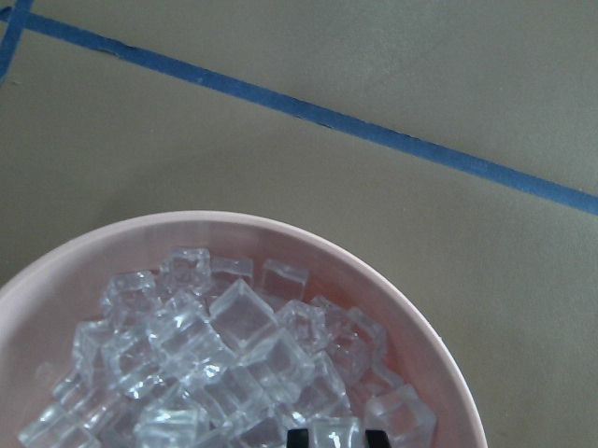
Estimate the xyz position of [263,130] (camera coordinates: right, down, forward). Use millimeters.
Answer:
(-21, -54, 251)

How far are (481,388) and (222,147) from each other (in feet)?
0.666

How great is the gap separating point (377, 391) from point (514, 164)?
0.502ft

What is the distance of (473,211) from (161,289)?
175mm

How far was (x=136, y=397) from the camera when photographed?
0.185m

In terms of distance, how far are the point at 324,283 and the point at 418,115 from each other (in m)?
0.118

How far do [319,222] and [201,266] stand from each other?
79 mm

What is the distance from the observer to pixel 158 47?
0.253m

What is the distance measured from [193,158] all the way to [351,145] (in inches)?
3.62

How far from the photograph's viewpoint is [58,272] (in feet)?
0.523

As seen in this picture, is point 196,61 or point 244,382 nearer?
point 244,382

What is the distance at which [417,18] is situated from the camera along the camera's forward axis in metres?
0.254

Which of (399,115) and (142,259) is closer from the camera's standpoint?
(142,259)

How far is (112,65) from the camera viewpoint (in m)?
0.253

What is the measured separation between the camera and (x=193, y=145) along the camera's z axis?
25.1 centimetres

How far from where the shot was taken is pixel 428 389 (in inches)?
6.78

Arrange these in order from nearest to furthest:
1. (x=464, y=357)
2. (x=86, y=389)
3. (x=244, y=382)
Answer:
(x=244, y=382) → (x=86, y=389) → (x=464, y=357)

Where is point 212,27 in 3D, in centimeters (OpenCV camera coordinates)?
(-5.1, -11.5, 25.4)

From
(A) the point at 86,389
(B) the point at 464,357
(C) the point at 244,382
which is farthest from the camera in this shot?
(B) the point at 464,357

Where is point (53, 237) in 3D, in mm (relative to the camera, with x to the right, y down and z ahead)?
(-142, 9, 250)

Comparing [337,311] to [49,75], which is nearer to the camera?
[337,311]

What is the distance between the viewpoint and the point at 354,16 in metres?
0.254

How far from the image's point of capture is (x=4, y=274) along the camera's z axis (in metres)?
0.249
